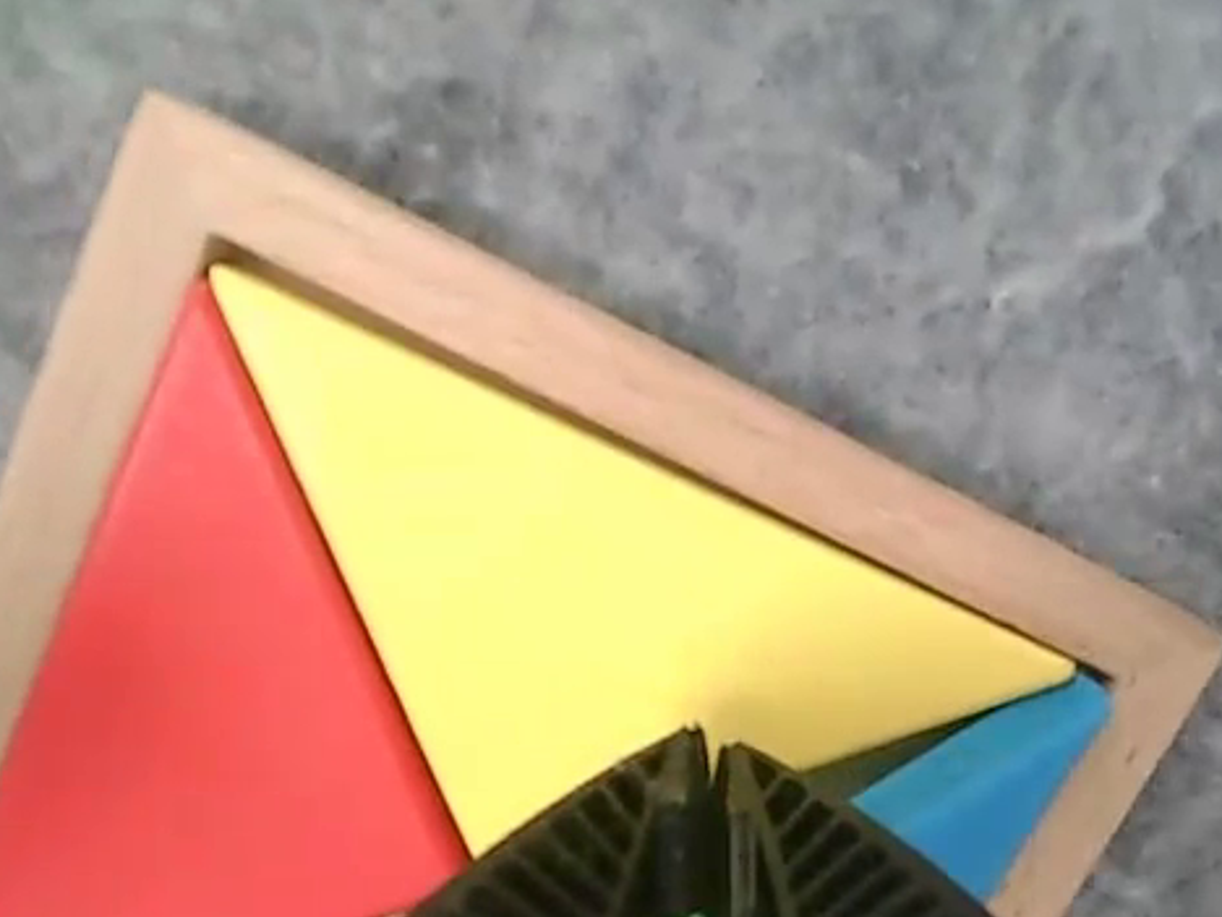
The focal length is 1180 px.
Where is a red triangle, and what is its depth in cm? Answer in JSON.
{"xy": [184, 691], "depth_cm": 12.5}
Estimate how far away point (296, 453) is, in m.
0.120
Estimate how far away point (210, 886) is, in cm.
13.1
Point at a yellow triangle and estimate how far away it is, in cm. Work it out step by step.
Position in the image: (575, 586)
Edge pixels: (467, 847), (647, 461)
Size in the image = sqrt((647 - 467)^2 + (847 - 461)^2) = 426 px
Actual size: about 4.8 cm
Distance from the camera = focal length * actual size / size in the image = 1180 * 4.8 / 426 = 13.3 cm
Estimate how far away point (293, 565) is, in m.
0.122
